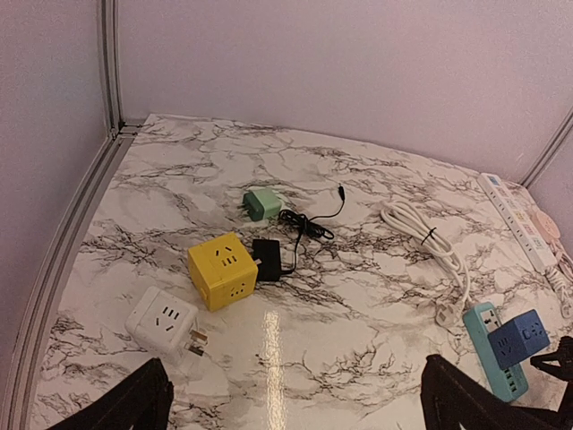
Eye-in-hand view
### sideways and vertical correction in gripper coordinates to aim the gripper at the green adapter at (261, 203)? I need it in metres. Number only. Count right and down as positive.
-0.045, 0.070

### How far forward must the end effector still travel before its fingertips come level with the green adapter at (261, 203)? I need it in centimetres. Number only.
33.8

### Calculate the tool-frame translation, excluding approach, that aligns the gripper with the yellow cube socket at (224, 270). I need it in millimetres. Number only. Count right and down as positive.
-73, 89

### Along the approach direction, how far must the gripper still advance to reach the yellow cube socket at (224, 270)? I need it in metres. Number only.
0.197

